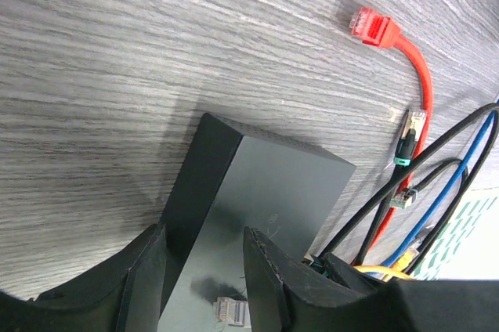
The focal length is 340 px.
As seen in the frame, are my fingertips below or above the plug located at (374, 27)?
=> Below.
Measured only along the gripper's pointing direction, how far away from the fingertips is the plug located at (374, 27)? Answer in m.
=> Roughly 0.084 m.
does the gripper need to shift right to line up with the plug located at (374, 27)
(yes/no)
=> Yes.
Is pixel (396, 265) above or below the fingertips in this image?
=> Below.
